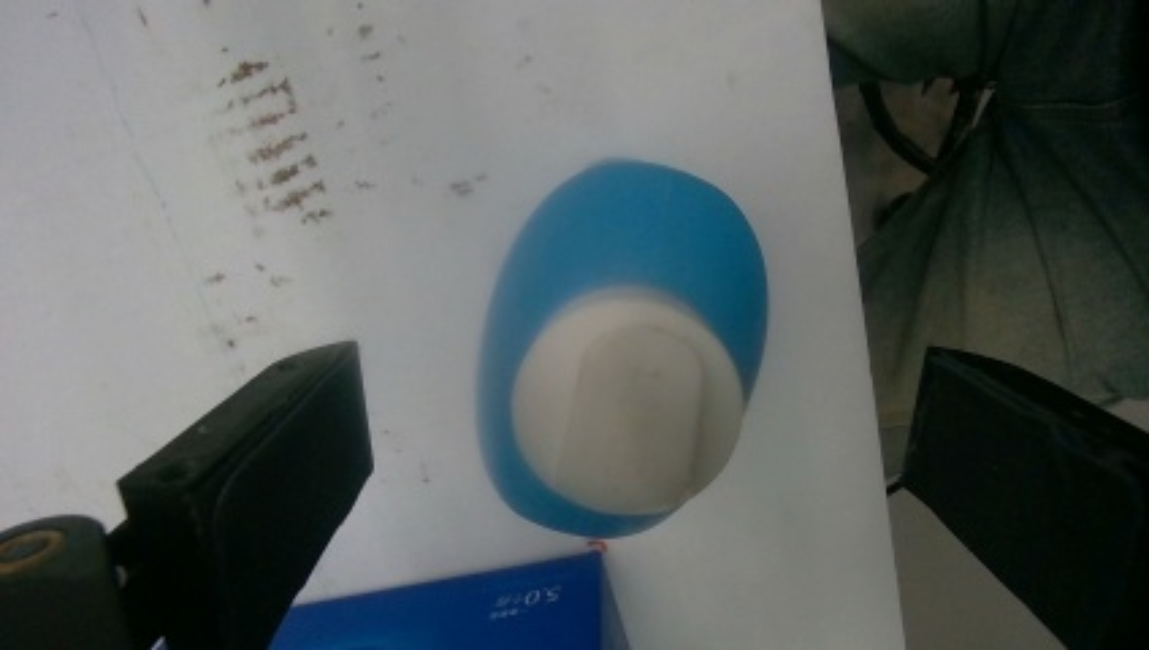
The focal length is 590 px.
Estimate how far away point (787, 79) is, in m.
0.246
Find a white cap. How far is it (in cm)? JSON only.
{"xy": [627, 402], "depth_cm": 7.3}
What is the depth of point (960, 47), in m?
0.362
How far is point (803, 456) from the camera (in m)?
0.286
